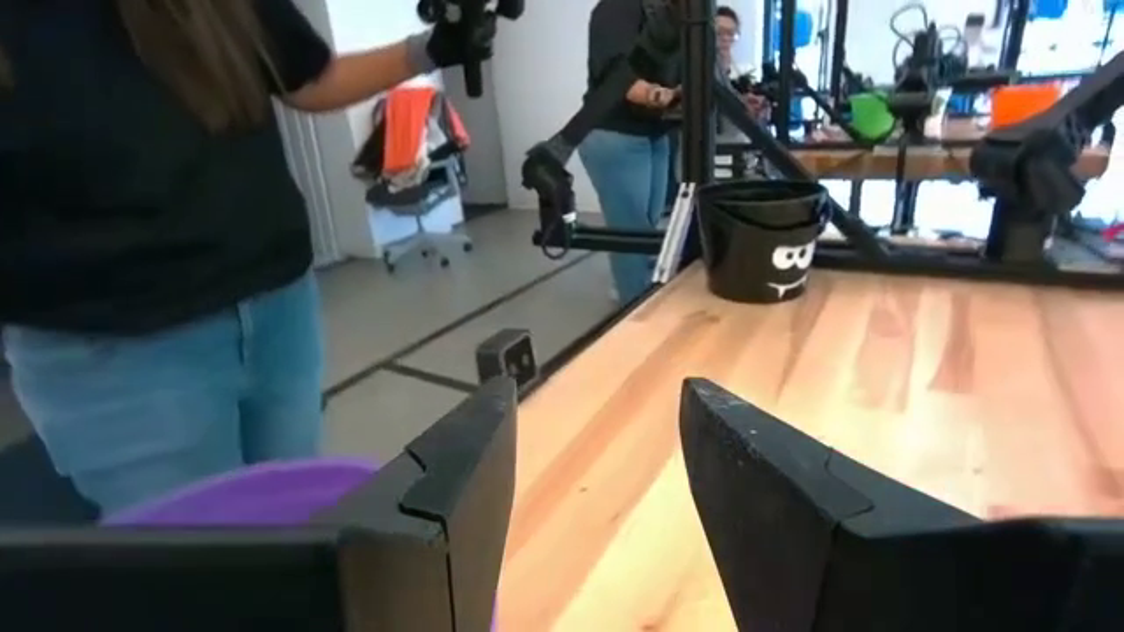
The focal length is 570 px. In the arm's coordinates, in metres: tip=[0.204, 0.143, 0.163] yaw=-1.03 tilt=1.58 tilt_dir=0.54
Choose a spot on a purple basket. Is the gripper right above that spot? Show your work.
Purple basket: at (246, 495)
Going straight down, the gripper lands: below the picture
Offset right in the picture ≈ -0.136 m
Offset up in the picture ≈ 0.080 m
Picture right, in the arm's axes = (cos(yaw), sin(yaw)) = (cos(-1.03), sin(-1.03)) = (0.515, -0.857)
Picture up, in the arm's axes = (-sin(yaw), cos(yaw)) = (0.857, 0.515)
Move = offset right × picture right + offset up × picture up = -0.136 × (0.515, -0.857) + 0.080 × (0.857, 0.515) = (-0.001, 0.158) m
New position = tip + move = (0.204, 0.143) + (-0.001, 0.158) = (0.203, 0.301) m
Length of the move = √((-0.001)² + 0.158²) = 0.158 m
Lined up (within 0.02 m)? 0.158 ≥ 0.02, so no
